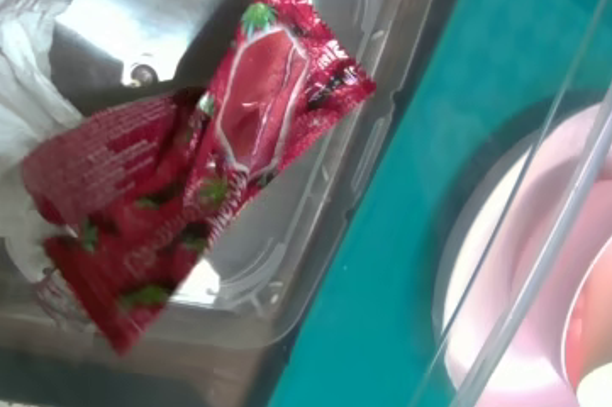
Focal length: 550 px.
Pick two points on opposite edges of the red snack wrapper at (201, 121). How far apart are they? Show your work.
Physical size ~ 14.1 cm
Endpoints: (39, 291), (310, 8)
Size in the image = sqrt((310 - 39)**2 + (291 - 8)**2) = 392 px
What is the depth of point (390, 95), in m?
0.229
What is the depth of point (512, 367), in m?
0.311
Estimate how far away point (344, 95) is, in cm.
19.5
